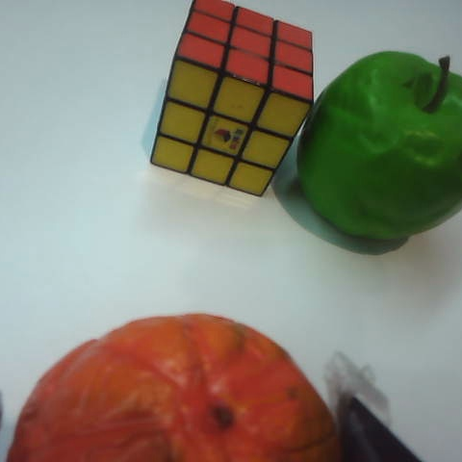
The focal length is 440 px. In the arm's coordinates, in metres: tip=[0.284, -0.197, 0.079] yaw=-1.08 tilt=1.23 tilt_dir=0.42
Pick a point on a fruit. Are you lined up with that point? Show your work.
Fruit: at (180, 390)
Where the gripper would land if lowered vertically: (163, 407)
Error right in the picture: about 0.002 m
Error up in the picture: about 0.000 m
Picture right, in the arm's axes = (cos(yaw), sin(yaw)) = (cos(-1.08), sin(-1.08)) = (0.471, -0.882)
Picture up, in the arm's axes = (-sin(yaw), cos(yaw)) = (0.882, 0.471)
Move = error right * picture right + error up * picture up = 0.002 * (0.471, -0.882) + 0.000 * (0.882, 0.471) = (0.001, -0.002) m
New position = tip + move = (0.284, -0.197) + (0.001, -0.002) = (0.285, -0.199) m
Length of the move = sqrt(0.001^2 + (-0.002)^2) = 0.002 m
Lined up (within 0.02 m)? 0.002 < 0.02, so yes
